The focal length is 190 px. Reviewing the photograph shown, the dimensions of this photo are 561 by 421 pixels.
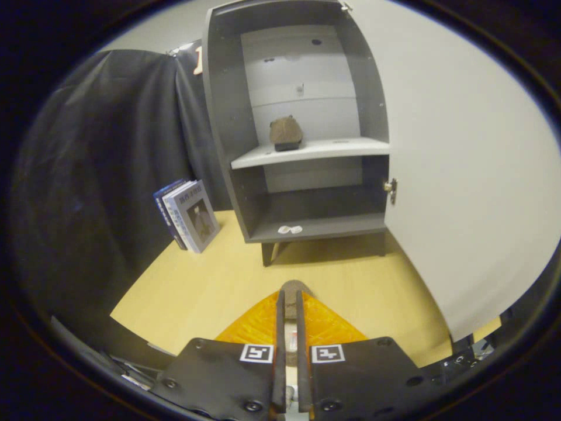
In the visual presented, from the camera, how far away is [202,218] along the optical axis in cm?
63.7

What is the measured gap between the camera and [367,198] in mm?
548

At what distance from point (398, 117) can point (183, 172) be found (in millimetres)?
903

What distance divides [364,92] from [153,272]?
36.95 inches

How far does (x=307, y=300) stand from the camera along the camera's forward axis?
120 mm

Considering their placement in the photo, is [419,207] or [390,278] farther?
[390,278]

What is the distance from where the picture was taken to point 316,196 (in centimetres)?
61.7

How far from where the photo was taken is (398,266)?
16.39 inches

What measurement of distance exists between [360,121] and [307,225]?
42.4 centimetres

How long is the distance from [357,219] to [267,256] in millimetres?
268

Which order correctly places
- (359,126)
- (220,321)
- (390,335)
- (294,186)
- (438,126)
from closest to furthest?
(438,126)
(390,335)
(220,321)
(359,126)
(294,186)

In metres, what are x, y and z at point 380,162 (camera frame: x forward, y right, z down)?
(0.423, 0.250, -0.141)

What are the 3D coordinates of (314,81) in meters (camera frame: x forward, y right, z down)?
(0.485, 0.098, -0.489)

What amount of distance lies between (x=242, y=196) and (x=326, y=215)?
225 millimetres

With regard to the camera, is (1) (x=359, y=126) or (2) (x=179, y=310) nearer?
(2) (x=179, y=310)

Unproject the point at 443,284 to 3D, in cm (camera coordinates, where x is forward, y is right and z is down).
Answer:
(19.0, 24.5, 12.7)

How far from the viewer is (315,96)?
0.513 metres

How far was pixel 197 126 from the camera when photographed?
0.781 m

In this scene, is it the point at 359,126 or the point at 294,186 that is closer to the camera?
the point at 359,126

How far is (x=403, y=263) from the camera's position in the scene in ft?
1.384

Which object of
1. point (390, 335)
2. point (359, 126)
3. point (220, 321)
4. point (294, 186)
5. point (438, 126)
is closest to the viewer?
point (438, 126)

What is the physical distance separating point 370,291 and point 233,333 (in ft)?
1.304

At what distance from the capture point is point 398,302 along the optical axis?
0.322m
